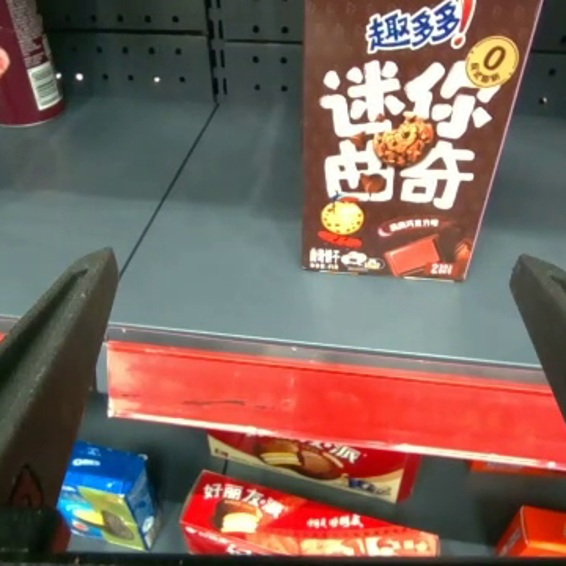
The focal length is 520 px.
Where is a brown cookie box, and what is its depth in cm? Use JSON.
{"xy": [420, 134], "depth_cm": 21.8}
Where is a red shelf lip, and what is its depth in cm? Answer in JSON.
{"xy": [412, 400], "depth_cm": 23.2}
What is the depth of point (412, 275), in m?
0.27
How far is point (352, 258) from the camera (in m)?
0.27
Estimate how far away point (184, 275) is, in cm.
28.1
